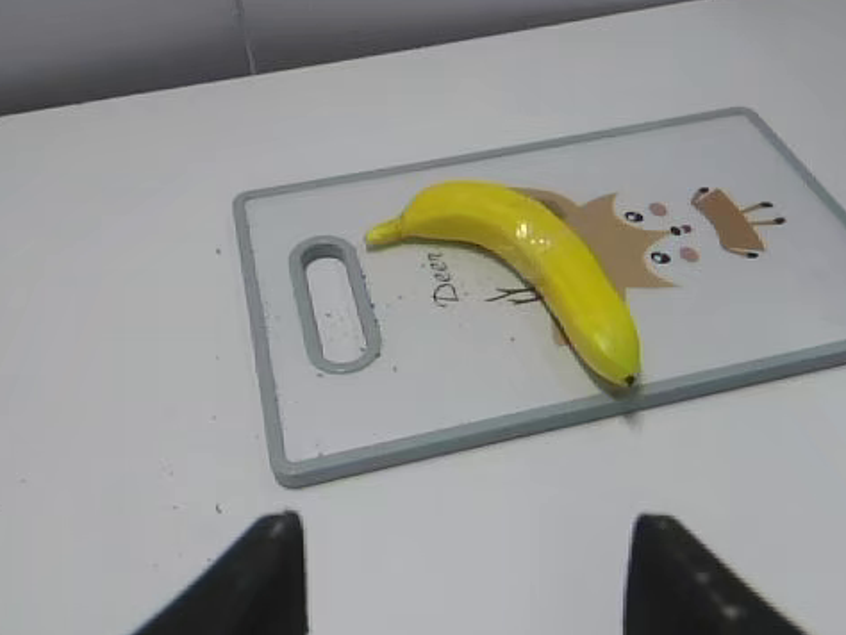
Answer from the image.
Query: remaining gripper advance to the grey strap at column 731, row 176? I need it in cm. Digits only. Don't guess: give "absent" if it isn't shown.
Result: absent
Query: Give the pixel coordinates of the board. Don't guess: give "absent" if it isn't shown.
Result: column 713, row 364
